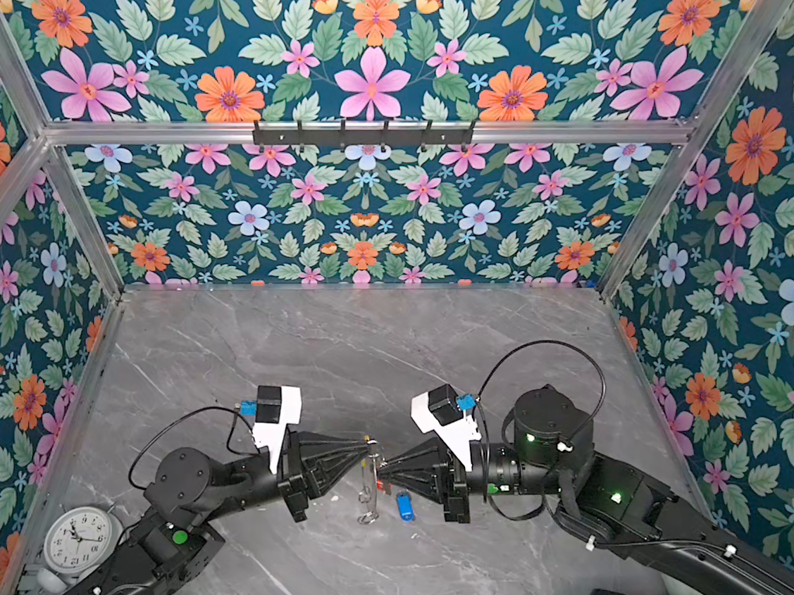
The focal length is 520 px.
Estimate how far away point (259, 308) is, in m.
1.191
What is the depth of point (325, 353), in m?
1.114
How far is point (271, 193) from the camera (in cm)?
107.5
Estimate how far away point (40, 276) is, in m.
0.988
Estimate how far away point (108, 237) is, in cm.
115.8
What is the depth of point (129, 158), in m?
1.005
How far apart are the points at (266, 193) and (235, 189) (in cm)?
6.4
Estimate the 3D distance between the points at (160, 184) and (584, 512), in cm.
94.6
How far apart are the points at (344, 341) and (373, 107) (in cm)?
47.4
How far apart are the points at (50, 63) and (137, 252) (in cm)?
42.1
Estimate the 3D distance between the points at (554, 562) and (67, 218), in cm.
112.5
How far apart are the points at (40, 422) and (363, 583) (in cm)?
67.0
